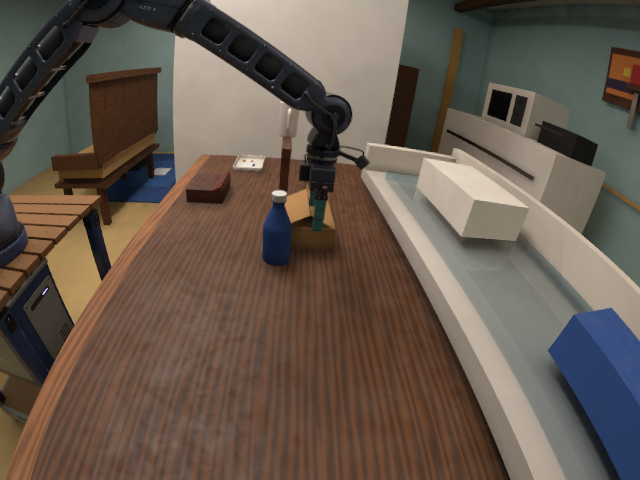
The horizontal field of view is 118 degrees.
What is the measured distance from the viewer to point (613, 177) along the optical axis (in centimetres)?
184.9

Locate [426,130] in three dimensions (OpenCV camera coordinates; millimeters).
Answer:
(1577, -1622, 4205)

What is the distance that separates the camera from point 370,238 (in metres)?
0.92

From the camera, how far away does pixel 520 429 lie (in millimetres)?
339

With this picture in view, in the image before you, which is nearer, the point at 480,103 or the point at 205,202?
the point at 205,202

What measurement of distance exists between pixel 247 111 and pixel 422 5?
349.0 centimetres

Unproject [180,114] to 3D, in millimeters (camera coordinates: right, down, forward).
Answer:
(-782, -704, 1518)

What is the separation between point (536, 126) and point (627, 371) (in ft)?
7.85

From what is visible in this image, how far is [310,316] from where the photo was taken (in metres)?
0.62

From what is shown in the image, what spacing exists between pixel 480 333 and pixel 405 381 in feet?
0.57

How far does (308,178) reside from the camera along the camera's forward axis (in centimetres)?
63.1

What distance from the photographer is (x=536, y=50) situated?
2608 millimetres

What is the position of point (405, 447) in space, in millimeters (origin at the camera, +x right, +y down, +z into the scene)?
(131, 317, 387)

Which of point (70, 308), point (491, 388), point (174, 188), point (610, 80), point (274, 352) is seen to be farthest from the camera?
point (610, 80)

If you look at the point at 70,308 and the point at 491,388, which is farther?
the point at 70,308

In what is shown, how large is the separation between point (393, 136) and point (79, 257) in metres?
3.17

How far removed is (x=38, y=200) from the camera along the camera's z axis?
2.509 feet

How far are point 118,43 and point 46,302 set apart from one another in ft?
14.23

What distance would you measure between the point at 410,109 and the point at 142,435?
3411 mm

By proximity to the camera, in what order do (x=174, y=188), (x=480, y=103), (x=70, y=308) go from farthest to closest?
(x=480, y=103)
(x=70, y=308)
(x=174, y=188)

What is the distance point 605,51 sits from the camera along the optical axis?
1.65m

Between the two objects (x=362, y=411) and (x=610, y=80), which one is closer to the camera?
(x=362, y=411)

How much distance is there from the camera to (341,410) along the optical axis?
0.44 m
